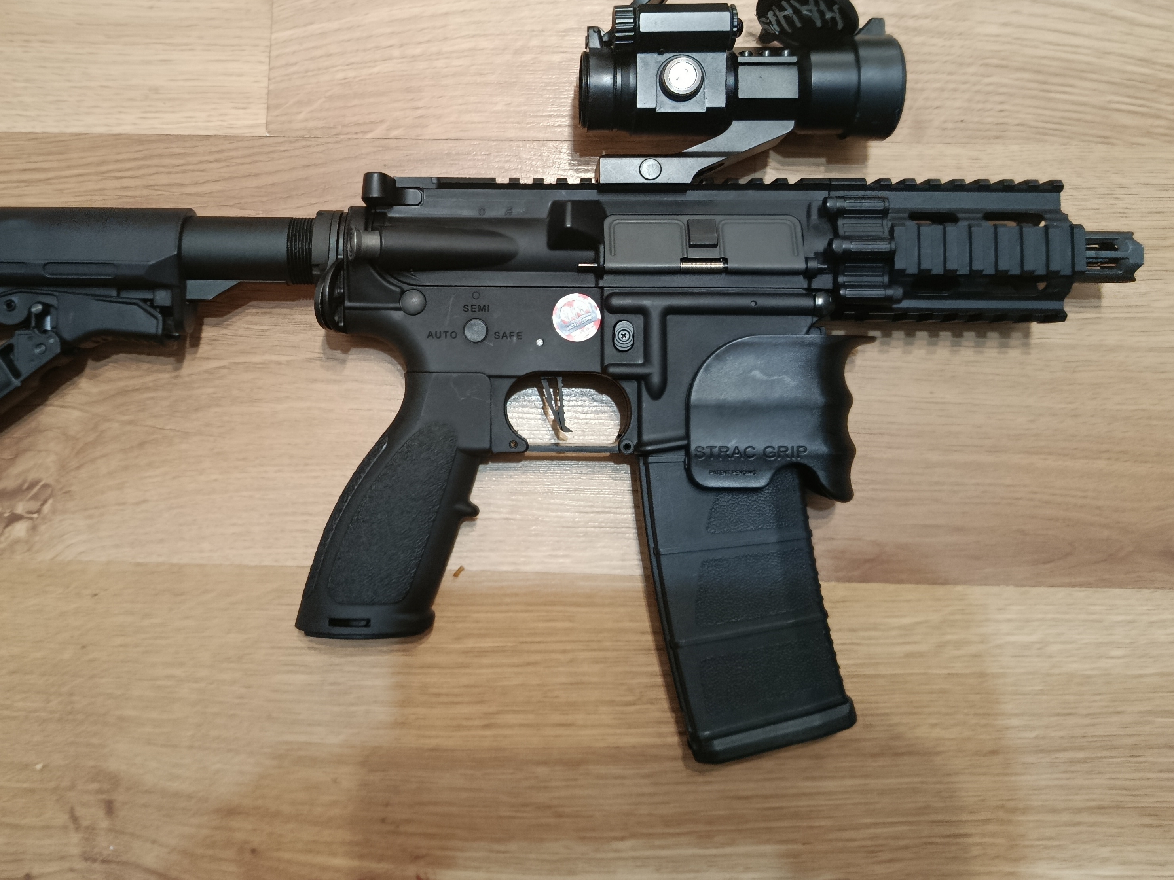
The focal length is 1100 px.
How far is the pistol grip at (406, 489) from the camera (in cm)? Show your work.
Opposite edges: (457, 373), (354, 637)
True size: about 11.7 cm
Size in pixels = sqrt((457 - 354)^2 + (637 - 373)^2) = 283 px
Distance from the camera = focal length * true size / size in pixels = 1100 * 11.7 / 283 = 45.5 cm
